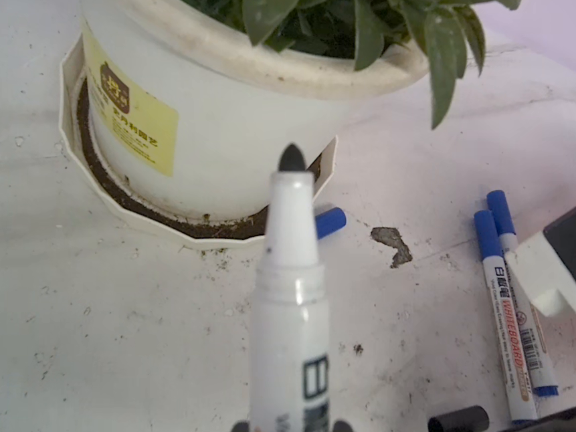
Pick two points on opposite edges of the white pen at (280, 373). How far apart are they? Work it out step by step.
Physical size ~ 1.2 cm
Endpoints: (251, 373), (328, 373)
Size in the image = 328 - 251 = 77 px
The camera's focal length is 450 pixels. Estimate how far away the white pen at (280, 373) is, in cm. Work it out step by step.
Depth = focal length * physical size / size in the image = 450 * 1.2 / 77 = 7.0 cm
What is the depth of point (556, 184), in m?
0.399
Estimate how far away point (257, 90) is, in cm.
15.2
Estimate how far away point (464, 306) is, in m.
0.301
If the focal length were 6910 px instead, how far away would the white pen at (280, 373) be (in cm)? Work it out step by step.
Depth = focal length * physical size / size in the image = 6910 * 1.2 / 77 = 107.7 cm
